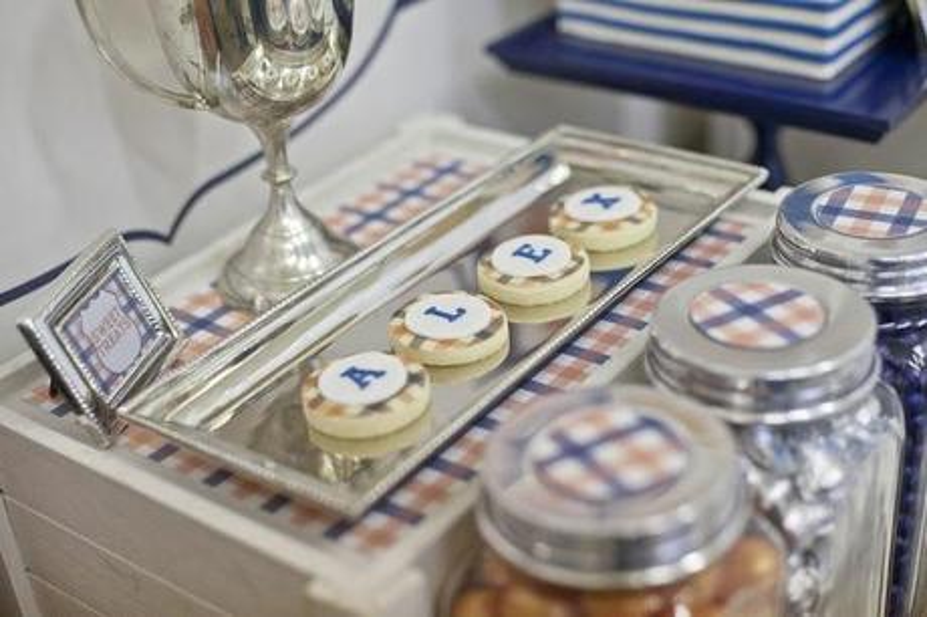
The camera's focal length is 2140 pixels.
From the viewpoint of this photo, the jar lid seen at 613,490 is 723 millimetres away.
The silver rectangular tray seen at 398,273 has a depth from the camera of 946 millimetres.
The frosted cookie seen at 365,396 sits 828 millimetres from the camera.
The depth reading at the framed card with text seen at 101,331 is 861 millimetres.
